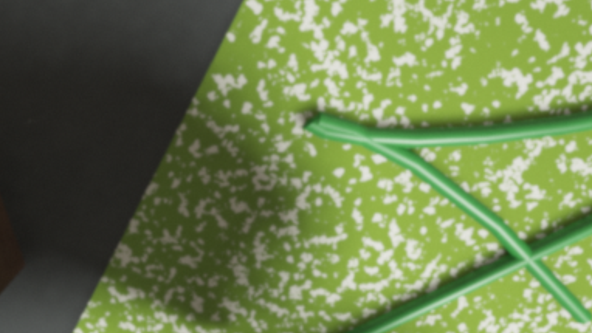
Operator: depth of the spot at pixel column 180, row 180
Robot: 0.120 meters
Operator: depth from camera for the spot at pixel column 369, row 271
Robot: 0.134 meters
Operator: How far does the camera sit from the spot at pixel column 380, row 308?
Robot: 0.138 meters
